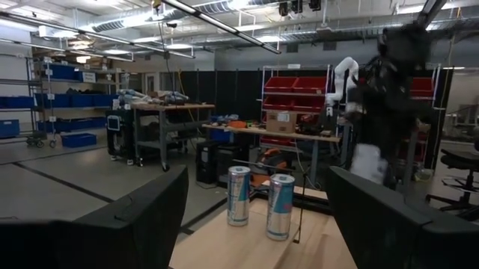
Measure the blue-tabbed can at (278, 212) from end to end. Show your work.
Actual span ≈ 14.3 cm
Edges: (276, 240), (282, 174)
Span in the image = √((282 - 276)² + (240 - 174)²) = 66 px
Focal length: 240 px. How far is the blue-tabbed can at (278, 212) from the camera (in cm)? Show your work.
Distance = focal length × actual span / span in the image = 240 × 14.3 / 66 = 52.0 cm
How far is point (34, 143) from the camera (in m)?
4.725
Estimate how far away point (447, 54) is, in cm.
427.2
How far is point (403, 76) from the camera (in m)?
0.445
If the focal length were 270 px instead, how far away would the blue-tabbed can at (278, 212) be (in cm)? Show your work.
Distance = focal length × actual span / span in the image = 270 × 14.3 / 66 = 58.5 cm
